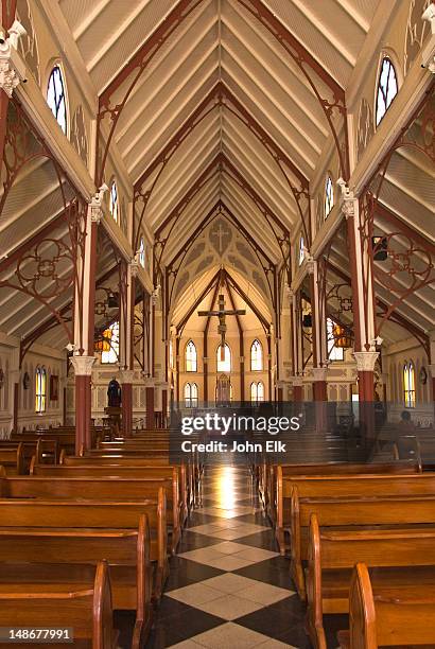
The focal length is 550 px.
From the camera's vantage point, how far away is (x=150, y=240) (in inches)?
1037

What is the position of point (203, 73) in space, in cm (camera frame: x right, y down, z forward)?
(-50, -876, 1925)

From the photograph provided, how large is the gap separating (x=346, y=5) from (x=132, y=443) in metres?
11.5

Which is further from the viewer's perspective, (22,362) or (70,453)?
(22,362)

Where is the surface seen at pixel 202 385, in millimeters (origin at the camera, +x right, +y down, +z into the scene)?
(-1306, 5177, 46781)

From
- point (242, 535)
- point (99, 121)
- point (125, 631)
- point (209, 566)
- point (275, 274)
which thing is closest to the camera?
point (125, 631)

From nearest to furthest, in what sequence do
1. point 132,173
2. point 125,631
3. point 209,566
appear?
1. point 125,631
2. point 209,566
3. point 132,173

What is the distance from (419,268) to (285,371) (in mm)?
14398

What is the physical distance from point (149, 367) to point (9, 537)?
2273 cm

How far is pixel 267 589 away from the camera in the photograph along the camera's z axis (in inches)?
267

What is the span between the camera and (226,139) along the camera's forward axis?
82.5ft

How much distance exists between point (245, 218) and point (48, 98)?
2120 cm

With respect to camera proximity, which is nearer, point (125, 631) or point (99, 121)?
point (125, 631)

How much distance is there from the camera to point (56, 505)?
18.1 ft

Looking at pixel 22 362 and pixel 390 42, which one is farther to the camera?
pixel 22 362

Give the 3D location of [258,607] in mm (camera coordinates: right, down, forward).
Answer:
(458, 3174, 6188)

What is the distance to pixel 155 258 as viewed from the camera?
27953mm

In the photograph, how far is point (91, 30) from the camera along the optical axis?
12.8 meters

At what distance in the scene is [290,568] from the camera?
7.47 meters

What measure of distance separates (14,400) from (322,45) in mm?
18285

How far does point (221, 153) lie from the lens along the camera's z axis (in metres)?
26.7

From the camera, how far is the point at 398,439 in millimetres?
15273

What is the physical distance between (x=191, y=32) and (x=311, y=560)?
638 inches
